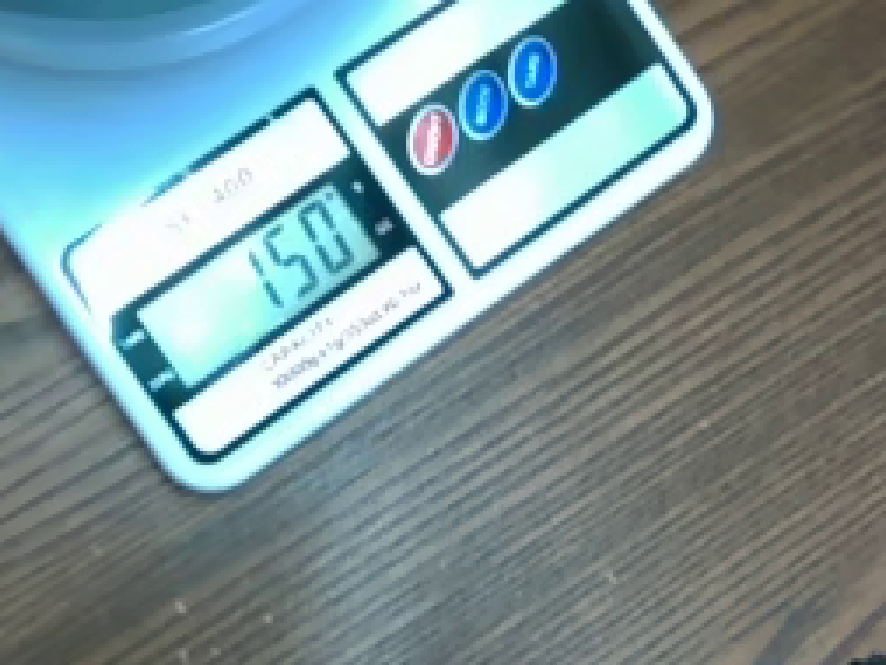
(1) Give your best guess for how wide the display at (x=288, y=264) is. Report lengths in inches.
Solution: 0.8
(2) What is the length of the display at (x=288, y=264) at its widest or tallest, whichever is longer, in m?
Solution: 0.051
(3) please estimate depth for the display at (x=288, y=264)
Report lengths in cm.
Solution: 24.8
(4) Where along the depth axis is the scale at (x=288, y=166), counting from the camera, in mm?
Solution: 249
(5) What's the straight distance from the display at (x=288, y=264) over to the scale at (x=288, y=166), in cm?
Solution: 2.1
